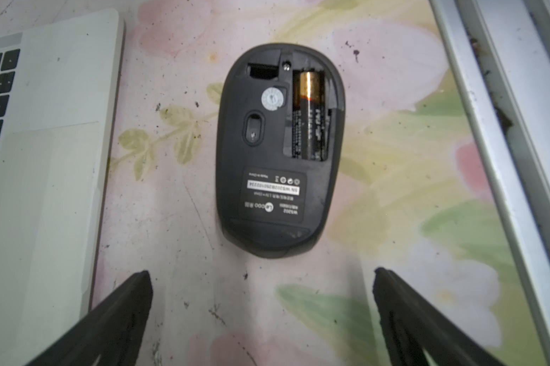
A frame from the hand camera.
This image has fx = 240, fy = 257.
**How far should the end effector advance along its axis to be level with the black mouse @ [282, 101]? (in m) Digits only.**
0.045

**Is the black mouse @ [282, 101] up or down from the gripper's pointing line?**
up

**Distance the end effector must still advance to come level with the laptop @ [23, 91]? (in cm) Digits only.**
11.7

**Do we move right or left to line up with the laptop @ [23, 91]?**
left

